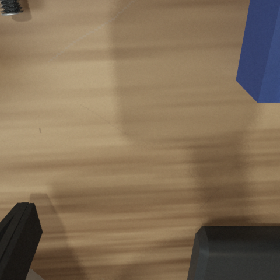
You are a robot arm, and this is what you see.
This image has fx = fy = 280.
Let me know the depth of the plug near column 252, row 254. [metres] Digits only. 0.093
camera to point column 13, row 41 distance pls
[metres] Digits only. 0.070
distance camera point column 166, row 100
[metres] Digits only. 0.078
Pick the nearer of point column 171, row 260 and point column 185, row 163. point column 185, row 163
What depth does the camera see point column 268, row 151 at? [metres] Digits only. 0.087
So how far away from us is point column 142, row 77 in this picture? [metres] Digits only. 0.075
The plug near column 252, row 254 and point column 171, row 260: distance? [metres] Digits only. 0.035
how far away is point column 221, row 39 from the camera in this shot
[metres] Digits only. 0.070
